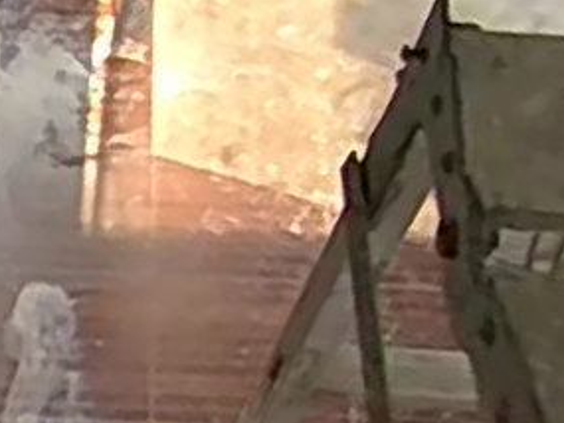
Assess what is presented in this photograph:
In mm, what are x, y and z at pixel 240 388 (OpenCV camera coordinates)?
(-83, 345, 2780)

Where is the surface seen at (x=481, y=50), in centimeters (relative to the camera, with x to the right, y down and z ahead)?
(7.8, -6.4, 56.9)

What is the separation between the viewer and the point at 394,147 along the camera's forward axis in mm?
611

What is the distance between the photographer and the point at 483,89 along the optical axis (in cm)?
55.6

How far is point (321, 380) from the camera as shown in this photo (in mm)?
798

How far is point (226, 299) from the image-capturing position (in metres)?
2.958

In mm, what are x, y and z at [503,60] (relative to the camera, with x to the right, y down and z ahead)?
(87, -60, 570)

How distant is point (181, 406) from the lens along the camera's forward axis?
2.733 m

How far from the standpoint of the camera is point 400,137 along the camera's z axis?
1.972ft

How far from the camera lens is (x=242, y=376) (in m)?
2.806

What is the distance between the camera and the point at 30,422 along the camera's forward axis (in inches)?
104.61

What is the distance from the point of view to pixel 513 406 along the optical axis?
43.6cm
